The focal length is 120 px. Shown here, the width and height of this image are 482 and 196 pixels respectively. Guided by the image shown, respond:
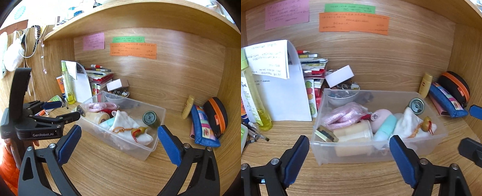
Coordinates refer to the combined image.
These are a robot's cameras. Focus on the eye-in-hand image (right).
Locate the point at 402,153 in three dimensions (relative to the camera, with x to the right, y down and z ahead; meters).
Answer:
(0.033, 0.042, 0.082)

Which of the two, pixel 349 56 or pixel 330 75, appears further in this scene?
pixel 349 56

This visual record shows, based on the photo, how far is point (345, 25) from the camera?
0.981ft

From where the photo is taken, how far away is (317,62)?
26.4 centimetres

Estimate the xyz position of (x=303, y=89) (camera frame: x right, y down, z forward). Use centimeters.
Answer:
(-12.7, -2.0, 24.4)

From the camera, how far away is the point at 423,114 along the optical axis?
0.918 feet

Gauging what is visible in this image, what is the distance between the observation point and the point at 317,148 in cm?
15.8

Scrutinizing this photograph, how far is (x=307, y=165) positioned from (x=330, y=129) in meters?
0.089

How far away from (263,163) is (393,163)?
27.7 centimetres

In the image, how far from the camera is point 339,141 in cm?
18.6

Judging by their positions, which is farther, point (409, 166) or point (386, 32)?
point (386, 32)

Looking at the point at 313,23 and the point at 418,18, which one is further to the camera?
the point at 418,18

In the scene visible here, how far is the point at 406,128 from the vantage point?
182 mm

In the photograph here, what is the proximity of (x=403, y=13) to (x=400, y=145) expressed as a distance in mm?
387

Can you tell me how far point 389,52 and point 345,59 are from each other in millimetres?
145

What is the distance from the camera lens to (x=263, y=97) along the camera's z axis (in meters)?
0.231

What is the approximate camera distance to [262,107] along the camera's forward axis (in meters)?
0.222
